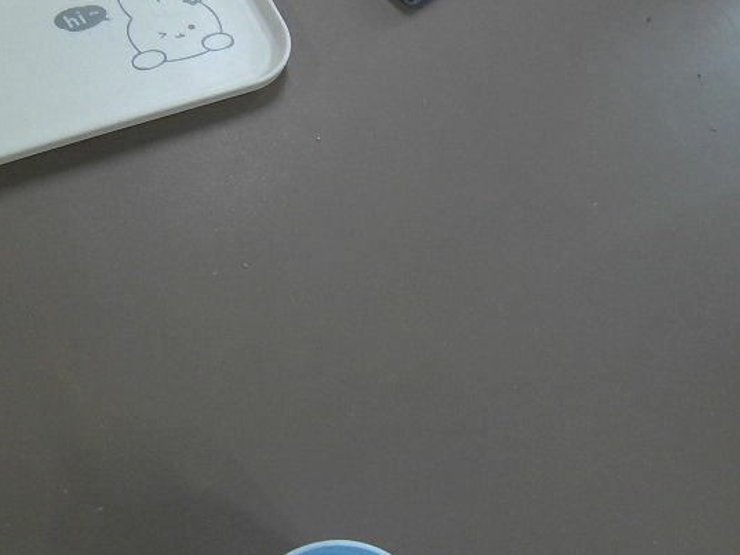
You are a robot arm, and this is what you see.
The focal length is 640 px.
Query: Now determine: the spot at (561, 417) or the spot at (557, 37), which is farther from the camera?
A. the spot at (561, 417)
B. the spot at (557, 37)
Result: B. the spot at (557, 37)
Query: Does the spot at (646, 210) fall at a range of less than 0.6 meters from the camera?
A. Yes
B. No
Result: A. Yes
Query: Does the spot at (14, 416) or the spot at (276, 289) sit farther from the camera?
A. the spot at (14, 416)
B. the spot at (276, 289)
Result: B. the spot at (276, 289)
